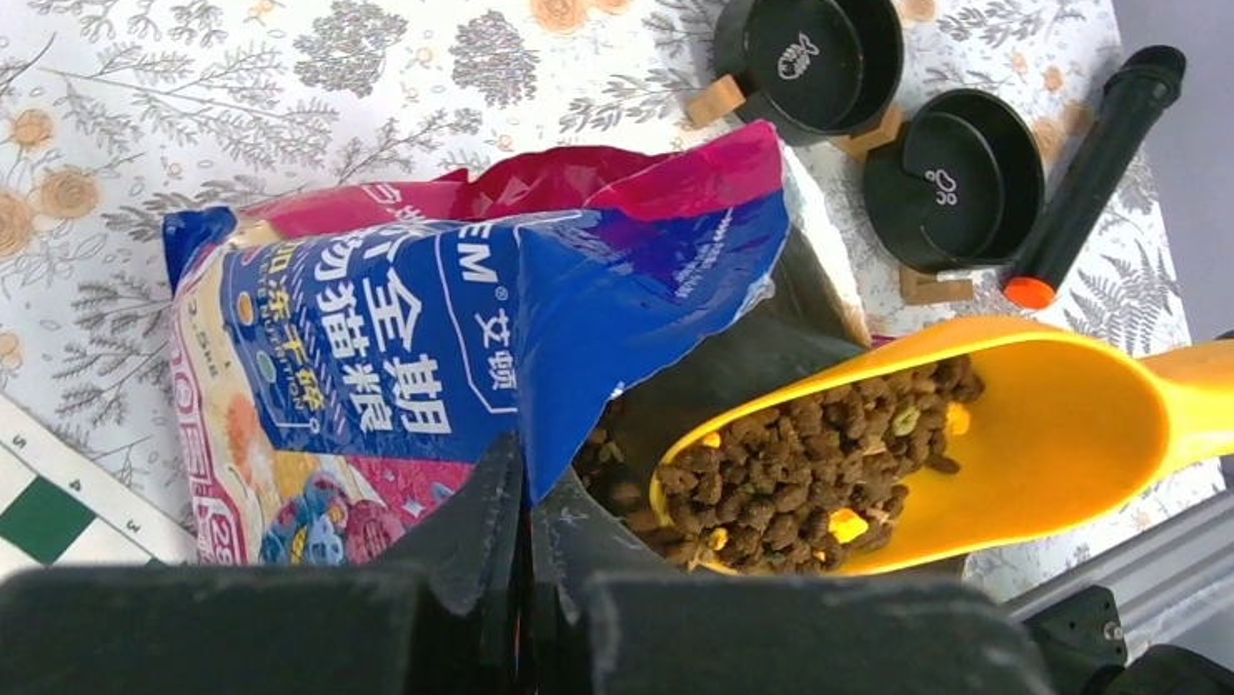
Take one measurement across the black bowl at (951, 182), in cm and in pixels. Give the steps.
True size ≈ 13.4 cm
Edges: (889, 250), (1026, 129)
Size in pixels = √((1026 - 889)² + (250 - 129)²) = 183 px
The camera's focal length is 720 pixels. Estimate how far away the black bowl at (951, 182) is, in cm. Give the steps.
Distance = focal length · true size / size in pixels = 720 · 13.4 / 183 = 52.7 cm
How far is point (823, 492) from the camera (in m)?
0.182
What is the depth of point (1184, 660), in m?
0.462
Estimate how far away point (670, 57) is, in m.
0.495
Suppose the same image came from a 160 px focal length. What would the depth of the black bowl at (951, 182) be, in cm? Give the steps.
Distance = focal length · true size / size in pixels = 160 · 13.4 / 183 = 11.7 cm
